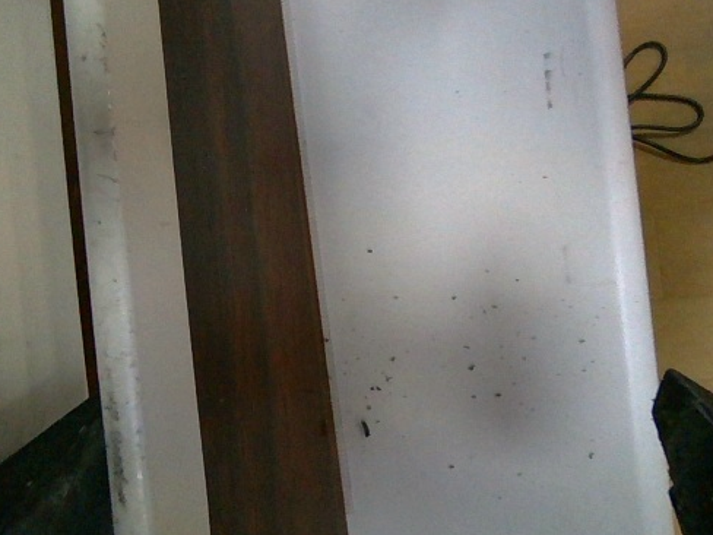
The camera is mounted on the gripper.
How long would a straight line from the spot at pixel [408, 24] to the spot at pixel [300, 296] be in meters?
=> 0.119 m.
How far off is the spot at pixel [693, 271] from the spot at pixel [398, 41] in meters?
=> 0.853 m.
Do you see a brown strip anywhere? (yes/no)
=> Yes.
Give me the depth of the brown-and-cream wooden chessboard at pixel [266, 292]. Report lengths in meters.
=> Not found.
